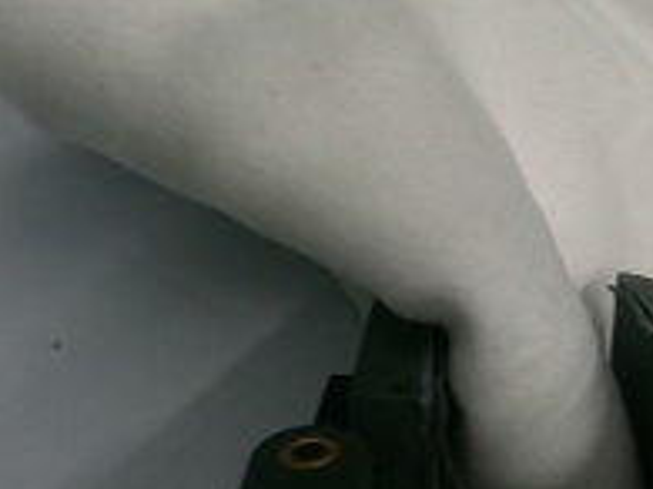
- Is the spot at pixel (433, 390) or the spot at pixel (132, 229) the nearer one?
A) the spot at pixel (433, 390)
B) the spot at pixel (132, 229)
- A)
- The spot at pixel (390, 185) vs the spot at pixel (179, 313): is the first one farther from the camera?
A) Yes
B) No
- B)
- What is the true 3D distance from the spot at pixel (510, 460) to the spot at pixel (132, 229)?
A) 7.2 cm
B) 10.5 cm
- A)
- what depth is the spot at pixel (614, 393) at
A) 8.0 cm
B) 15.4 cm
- A)
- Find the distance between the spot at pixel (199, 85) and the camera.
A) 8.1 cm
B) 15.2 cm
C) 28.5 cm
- A)
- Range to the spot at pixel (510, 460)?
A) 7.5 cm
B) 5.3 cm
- A)
